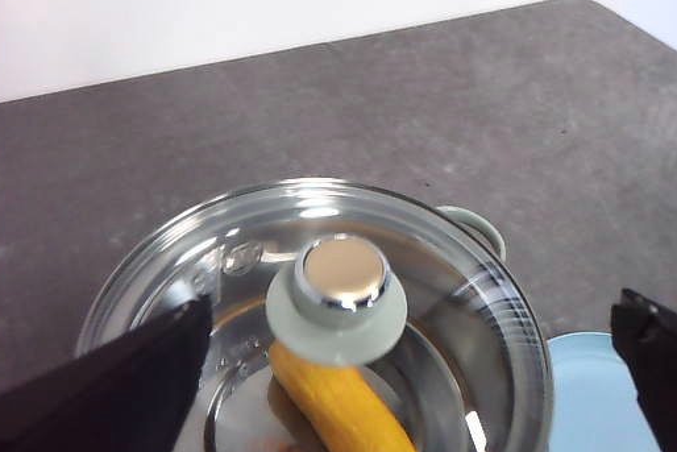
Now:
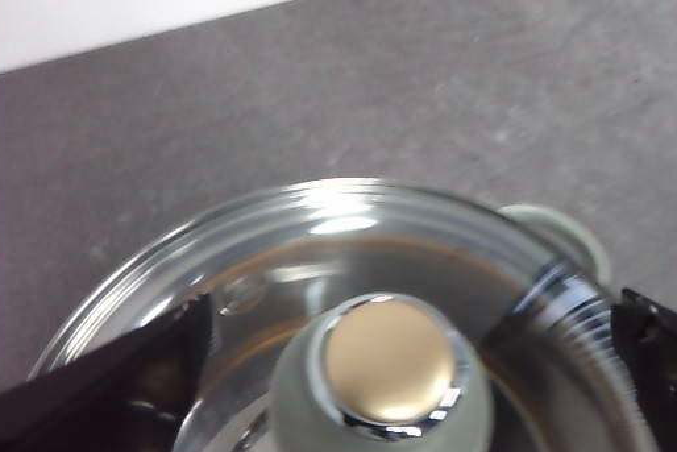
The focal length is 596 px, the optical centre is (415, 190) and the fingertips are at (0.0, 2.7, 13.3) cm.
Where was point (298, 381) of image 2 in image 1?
[288, 287]
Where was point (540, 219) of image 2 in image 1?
[464, 216]
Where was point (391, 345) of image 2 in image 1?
[347, 263]
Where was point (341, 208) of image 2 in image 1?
[316, 200]
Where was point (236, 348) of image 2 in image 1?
[232, 305]
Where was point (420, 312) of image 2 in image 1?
[365, 247]
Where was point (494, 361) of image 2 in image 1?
[426, 328]
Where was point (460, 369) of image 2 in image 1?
[387, 280]
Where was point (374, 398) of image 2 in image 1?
[336, 290]
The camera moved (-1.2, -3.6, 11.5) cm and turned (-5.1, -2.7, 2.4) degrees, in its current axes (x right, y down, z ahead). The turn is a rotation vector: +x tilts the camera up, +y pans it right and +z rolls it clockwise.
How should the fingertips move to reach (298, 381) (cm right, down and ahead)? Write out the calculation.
Same point in image 1: (288, 287)
Lens distortion: small
With the camera's turn undone = (288, 287) rotated by (5.1, 2.7, -2.4) degrees = (321, 237)
Disparity in y = 237 - 381 = -144 px
Pixels from centre = 237 - 190 = 47 px
Depth = (focal length · move down - pixels from centre · move ahead) / disparity = (596 · (-3.6) - 47 · 11.5) / (-144) = (-2145.6 - 540.5) / (-144) = -2686.1 / (-144) = 18.7 cm
Right of the camera = (x - centre x) · depth / focal length = (298 - 415) · 18.7 / 596 = -3.7 cm
Down from the camera = (y - centre y) · depth / focal length = (381 - 190) · 18.7 / 596 = 6.0 cm
From the fingertips = (right, down, depth) - fingertips = (-3.7, 6.0, 18.7) - (0.0, 2.7, 13.3) = (-3.7, 3.3, 5.4) cm
If I closed now, would that point be between the fingertips? no
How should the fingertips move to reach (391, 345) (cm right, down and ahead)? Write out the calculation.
Same point in image 1: (347, 263)
Lens distortion: small
With the camera's turn undone = (347, 263) rotated by (5.1, 2.7, -2.4) degrees = (378, 212)
Disparity in y = 212 - 345 = -133 px
Pixels from centre = 212 - 190 = 22 px
Depth = (focal length · move down - pixels from centre · move ahead) / disparity = (596 · (-3.6) - 22 · 11.5) / (-133) = (-2145.6 - 253) / (-133) = -2398.6 / (-133) = 18.0 cm
Right of the camera = (x - centre x) · depth / focal length = (391 - 415) · 18.0 / 596 = -0.7 cm
Down from the camera = (y - centre y) · depth / focal length = (345 - 190) · 18.0 / 596 = 4.7 cm
From the fingertips = (right, down, depth) - fingertips = (-0.7, 4.7, 18.0) - (0.0, 2.7, 13.3) = (-0.7, 2.0, 4.7) cm
If I closed now, would that point be between the fingertips? no
